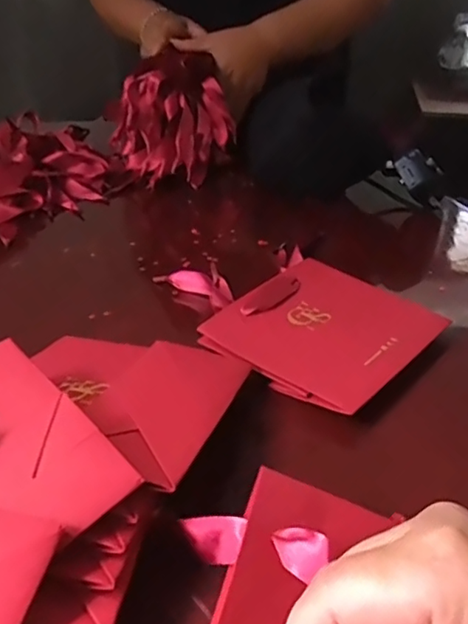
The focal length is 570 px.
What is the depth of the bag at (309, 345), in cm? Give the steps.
Edges: (199, 331), (448, 320)
True size ≈ 18.5 cm
Size in the image = √((448 - 199)² + (331 - 320)²) = 249 px
Depth = focal length · true size / size in the image = 570 · 18.5 / 249 = 42.3 cm
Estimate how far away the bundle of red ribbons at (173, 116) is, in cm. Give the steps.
Edges: (193, 52), (193, 188)
True size ≈ 18.0 cm
Size in the image = 188 - 52 = 136 px
Depth = focal length · true size / size in the image = 570 · 18.0 / 136 = 75.4 cm
